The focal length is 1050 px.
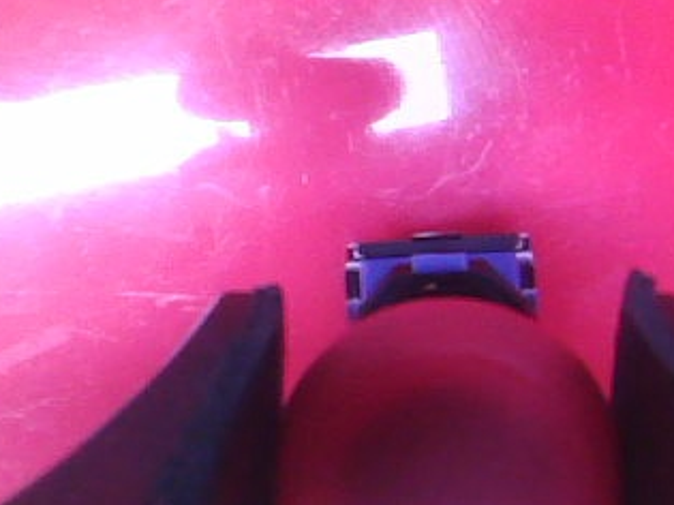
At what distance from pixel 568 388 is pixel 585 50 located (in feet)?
0.299

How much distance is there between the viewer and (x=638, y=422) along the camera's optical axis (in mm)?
111

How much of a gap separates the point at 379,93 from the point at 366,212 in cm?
2.2

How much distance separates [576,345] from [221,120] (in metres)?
0.076

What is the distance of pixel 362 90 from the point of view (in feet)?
0.613

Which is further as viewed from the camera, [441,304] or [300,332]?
[300,332]

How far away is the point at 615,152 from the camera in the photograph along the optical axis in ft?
0.619

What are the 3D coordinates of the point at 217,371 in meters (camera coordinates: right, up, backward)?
(-0.011, -0.011, -0.104)

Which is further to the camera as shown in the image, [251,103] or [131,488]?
[251,103]

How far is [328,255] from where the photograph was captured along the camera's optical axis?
190mm

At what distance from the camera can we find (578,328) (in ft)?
0.631

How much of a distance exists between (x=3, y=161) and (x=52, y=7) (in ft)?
0.091

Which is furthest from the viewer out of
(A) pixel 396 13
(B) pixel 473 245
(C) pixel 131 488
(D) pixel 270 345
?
(A) pixel 396 13

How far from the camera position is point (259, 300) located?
0.395 feet

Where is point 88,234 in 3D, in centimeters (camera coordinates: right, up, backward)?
(-4.3, 0.4, -18.9)

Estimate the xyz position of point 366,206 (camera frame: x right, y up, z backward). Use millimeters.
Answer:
(5, 8, -189)

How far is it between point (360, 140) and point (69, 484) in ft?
0.367

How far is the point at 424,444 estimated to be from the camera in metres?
0.114

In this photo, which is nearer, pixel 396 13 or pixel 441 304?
pixel 441 304

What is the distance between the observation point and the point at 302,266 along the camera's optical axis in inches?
7.50

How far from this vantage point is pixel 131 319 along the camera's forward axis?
19.1 cm

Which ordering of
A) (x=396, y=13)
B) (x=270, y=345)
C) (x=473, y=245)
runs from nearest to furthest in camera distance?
(x=270, y=345)
(x=473, y=245)
(x=396, y=13)
